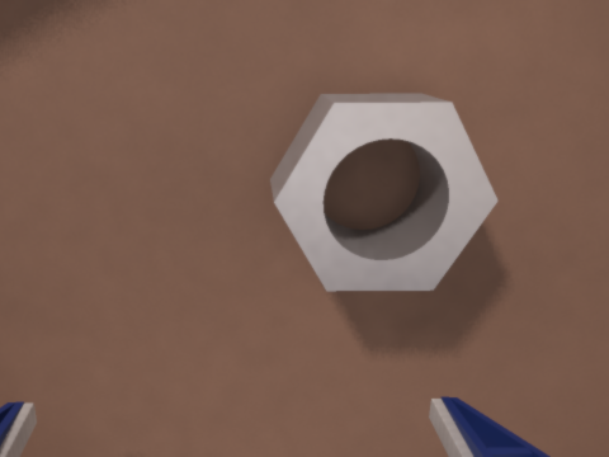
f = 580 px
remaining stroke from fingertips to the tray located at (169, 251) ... 0.027 m.
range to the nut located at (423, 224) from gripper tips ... 0.056 m.
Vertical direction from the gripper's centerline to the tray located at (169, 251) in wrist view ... Up.
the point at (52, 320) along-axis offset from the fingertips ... 0.028 m.
